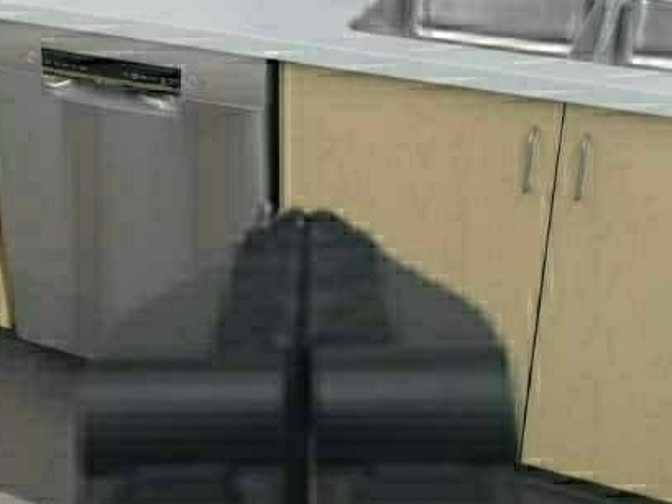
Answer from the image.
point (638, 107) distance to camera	1.34 m
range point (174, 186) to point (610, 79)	0.71 m
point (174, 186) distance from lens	1.70 m
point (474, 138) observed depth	1.46 m
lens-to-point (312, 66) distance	1.51 m
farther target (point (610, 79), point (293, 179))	point (293, 179)
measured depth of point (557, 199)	1.46 m
